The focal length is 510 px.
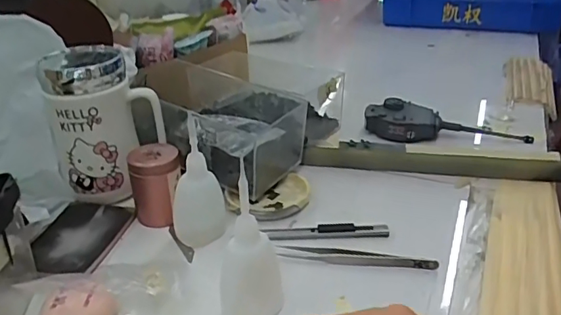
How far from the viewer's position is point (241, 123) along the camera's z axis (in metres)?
0.547

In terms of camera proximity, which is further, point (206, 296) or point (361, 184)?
point (361, 184)

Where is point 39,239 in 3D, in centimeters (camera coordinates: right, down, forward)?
(-21.1, 7.2, 45.1)

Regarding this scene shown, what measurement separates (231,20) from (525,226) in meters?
0.472

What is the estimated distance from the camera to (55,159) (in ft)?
1.587

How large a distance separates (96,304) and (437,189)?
339 millimetres

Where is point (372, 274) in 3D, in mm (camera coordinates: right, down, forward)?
(74, 94, 411)

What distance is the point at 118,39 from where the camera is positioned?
0.638 m

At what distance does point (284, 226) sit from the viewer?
1.501 feet

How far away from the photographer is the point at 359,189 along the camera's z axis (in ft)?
1.787

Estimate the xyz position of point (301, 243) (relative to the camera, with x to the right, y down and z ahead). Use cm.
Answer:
(1.8, 7.3, 43.3)

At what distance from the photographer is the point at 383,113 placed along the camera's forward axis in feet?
2.003

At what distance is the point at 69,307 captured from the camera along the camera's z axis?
0.350 m

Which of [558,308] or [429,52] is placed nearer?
[558,308]

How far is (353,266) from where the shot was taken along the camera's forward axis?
0.413 metres

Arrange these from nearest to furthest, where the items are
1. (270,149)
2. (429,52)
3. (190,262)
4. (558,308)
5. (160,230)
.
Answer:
(558,308) < (190,262) < (160,230) < (270,149) < (429,52)

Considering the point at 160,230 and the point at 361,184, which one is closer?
the point at 160,230

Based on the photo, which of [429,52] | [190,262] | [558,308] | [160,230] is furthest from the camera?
[429,52]

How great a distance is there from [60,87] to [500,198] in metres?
0.413

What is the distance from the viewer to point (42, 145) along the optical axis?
48.4 centimetres

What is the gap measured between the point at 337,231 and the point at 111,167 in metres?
0.217

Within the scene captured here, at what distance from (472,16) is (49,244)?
902mm

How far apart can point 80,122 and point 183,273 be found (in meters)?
0.164
